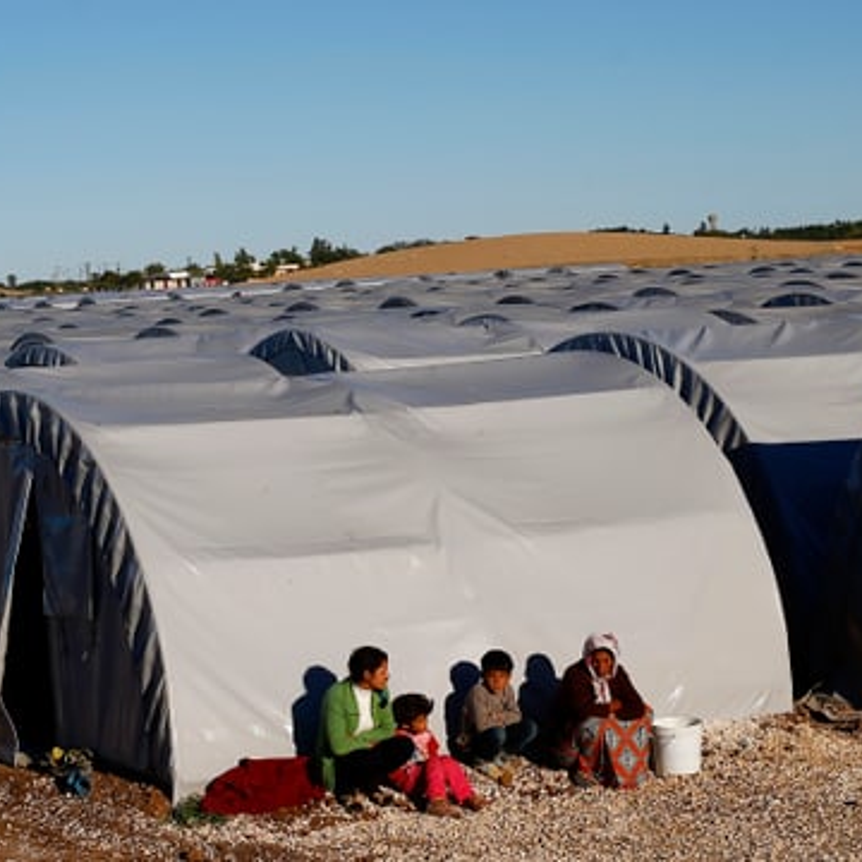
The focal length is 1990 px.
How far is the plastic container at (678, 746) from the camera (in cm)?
1112.5
